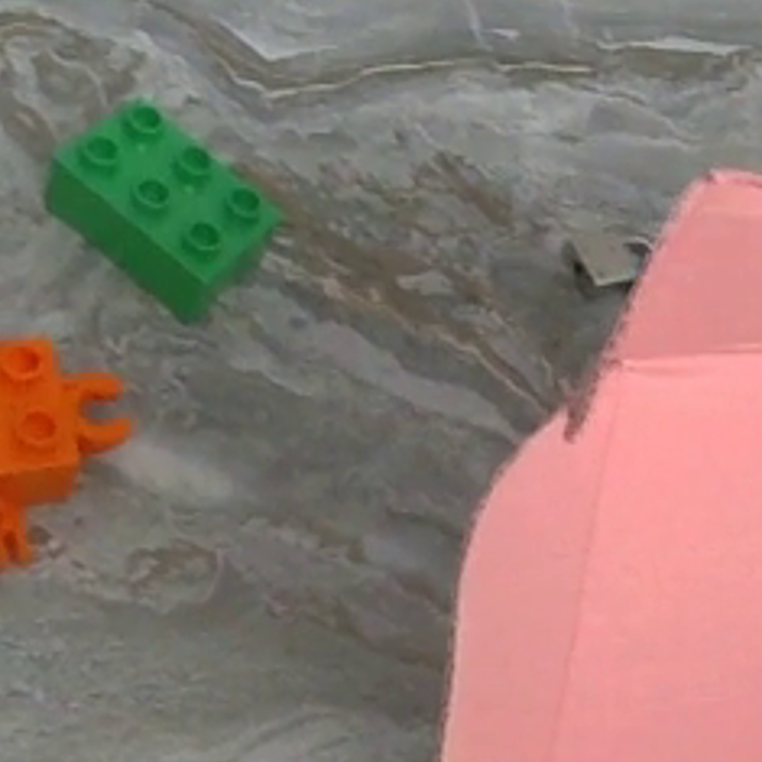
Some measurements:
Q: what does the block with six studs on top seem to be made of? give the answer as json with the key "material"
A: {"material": "plastic"}
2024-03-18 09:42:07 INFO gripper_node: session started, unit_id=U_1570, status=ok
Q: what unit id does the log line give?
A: the log line gives the unit id as U_1570.
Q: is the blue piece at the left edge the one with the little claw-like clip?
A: the piece with the claw-like clip at the left edge is actually orange, not blue.
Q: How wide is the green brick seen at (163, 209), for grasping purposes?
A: 2.0 inches wide.
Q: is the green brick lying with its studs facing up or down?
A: the green brick is sitting with its studs facing up.
